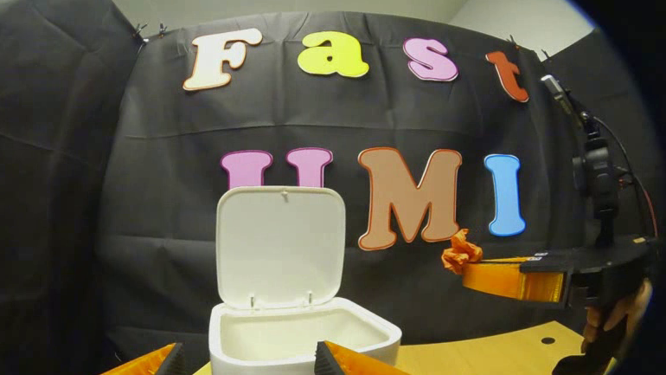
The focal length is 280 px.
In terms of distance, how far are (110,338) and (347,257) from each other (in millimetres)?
850

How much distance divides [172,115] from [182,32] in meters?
0.465

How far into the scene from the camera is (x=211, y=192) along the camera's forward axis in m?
0.733

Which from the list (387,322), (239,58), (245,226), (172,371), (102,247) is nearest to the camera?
(172,371)

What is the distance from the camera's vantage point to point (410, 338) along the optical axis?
717mm

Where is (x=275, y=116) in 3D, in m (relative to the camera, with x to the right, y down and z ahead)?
(-0.158, -0.238, 0.767)

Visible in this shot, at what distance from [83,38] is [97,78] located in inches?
6.47

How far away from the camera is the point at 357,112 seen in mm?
781

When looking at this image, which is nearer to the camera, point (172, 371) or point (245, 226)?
point (172, 371)

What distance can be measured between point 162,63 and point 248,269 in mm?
938

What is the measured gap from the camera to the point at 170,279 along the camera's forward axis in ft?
2.160

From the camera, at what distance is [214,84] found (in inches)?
30.51

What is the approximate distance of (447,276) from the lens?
738mm

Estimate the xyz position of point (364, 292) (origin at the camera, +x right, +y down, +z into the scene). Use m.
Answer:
(0.103, 0.327, 0.722)

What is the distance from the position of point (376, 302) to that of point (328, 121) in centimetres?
59.8

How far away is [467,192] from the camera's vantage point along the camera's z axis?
76.1cm

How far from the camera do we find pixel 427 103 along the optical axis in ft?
2.584

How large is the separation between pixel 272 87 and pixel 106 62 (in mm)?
556

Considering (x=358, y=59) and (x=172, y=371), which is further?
(x=358, y=59)

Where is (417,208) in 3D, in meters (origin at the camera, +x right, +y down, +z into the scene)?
(0.239, 0.059, 0.741)

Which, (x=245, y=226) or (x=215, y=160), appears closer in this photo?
(x=245, y=226)

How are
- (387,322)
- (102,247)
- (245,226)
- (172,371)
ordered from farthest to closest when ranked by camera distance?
(102,247), (245,226), (387,322), (172,371)

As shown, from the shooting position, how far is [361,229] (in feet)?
2.386
